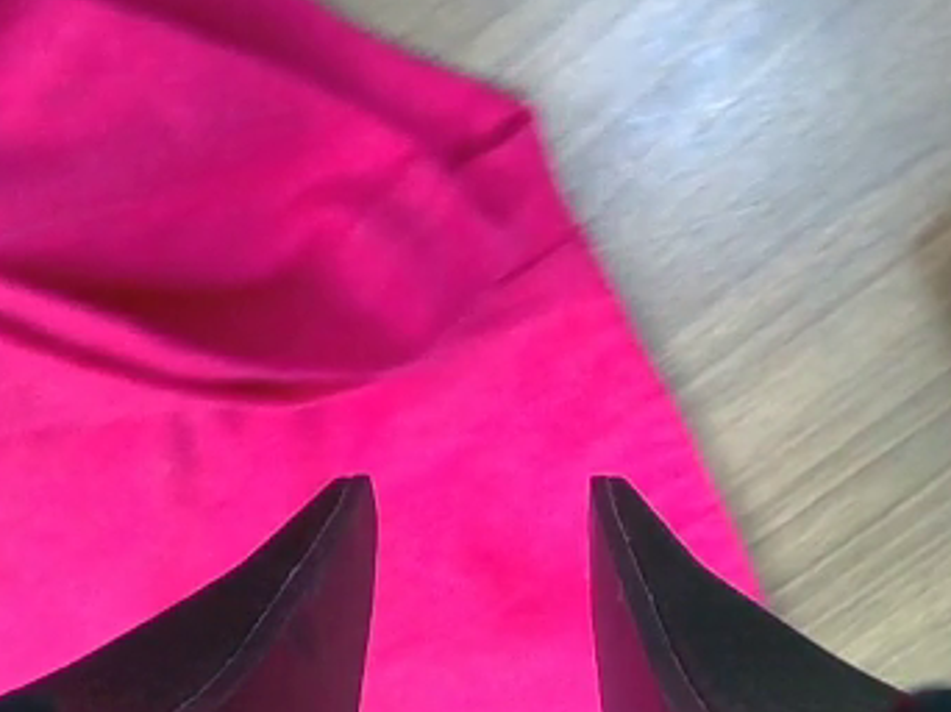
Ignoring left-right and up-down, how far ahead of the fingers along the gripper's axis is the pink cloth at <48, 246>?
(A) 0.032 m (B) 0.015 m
A
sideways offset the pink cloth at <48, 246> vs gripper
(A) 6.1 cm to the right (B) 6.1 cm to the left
B
